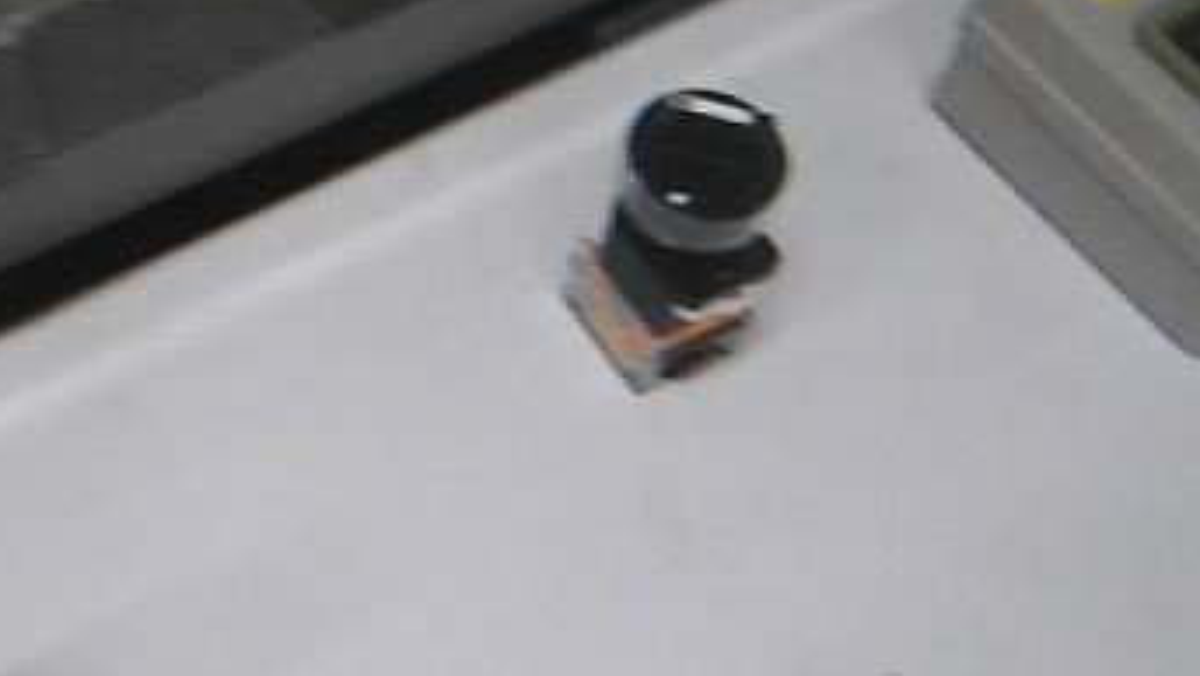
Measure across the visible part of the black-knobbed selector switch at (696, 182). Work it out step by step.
Actual size ≈ 5.0 cm
Opposite edges: (685, 323), (704, 89)
Apparent size = sqrt((704 - 685)^2 + (323 - 89)^2) = 235 px
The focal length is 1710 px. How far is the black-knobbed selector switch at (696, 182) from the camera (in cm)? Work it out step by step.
Depth = focal length * actual size / apparent size = 1710 * 5.0 / 235 = 36.4 cm
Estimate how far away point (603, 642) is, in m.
0.370
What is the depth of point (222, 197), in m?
0.425
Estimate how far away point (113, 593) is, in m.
0.367
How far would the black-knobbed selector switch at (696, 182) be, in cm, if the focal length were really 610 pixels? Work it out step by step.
Depth = focal length * actual size / apparent size = 610 * 5.0 / 235 = 13.0 cm
